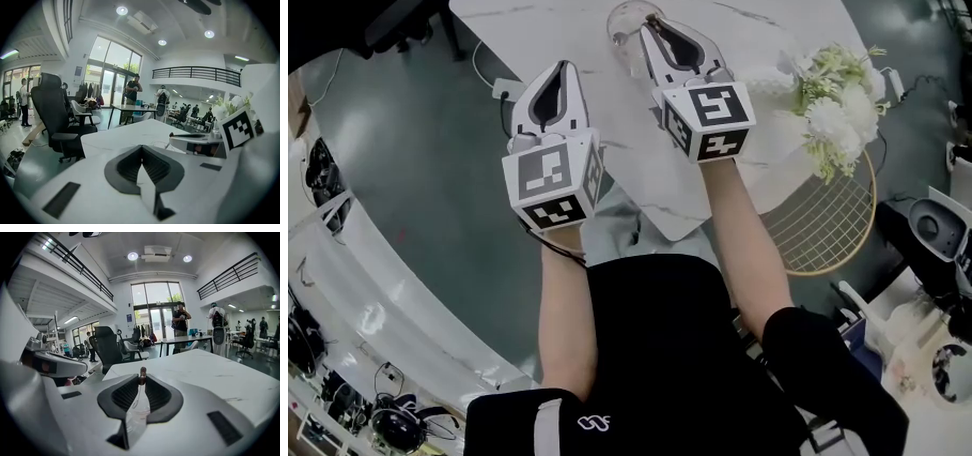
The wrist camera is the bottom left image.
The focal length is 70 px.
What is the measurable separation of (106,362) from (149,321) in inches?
141.85

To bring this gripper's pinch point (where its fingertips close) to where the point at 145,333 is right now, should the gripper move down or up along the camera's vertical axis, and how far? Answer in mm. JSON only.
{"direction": "up", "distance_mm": 545}

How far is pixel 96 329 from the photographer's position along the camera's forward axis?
819mm

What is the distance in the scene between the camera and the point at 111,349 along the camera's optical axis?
1.01 m

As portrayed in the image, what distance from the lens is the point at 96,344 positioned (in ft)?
2.67

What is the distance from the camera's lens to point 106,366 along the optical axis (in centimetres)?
67.7

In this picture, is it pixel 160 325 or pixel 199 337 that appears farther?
pixel 160 325

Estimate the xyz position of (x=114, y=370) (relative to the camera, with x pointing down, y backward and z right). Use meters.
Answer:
(0.165, -0.355, -0.163)

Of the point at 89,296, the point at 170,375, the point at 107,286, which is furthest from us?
the point at 107,286

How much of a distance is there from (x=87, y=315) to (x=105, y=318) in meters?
1.27

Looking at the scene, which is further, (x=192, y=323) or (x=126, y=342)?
(x=192, y=323)

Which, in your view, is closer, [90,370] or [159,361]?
[159,361]

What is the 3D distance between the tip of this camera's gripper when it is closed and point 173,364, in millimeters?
307

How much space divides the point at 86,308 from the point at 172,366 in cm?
408.6

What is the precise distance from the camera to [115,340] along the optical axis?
1188 millimetres

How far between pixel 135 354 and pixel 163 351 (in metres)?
1.84

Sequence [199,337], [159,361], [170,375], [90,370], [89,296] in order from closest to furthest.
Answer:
[170,375] < [159,361] < [199,337] < [89,296] < [90,370]

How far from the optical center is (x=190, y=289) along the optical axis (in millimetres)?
3179

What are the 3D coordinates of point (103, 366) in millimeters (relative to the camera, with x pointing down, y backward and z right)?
(298, -709, -463)

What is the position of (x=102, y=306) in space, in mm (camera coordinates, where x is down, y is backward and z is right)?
(-1559, -2384, -1677)

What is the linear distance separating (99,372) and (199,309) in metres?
6.14

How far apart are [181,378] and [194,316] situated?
4.92 meters

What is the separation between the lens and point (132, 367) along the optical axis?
379 millimetres

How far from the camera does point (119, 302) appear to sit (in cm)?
362.3

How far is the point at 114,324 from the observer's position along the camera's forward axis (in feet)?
11.82

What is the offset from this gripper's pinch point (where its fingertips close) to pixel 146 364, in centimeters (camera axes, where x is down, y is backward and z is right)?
(8.6, -30.1, 3.4)

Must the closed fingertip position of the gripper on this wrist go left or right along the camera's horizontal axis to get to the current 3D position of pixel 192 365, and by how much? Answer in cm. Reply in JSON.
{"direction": "right", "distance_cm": 26.9}
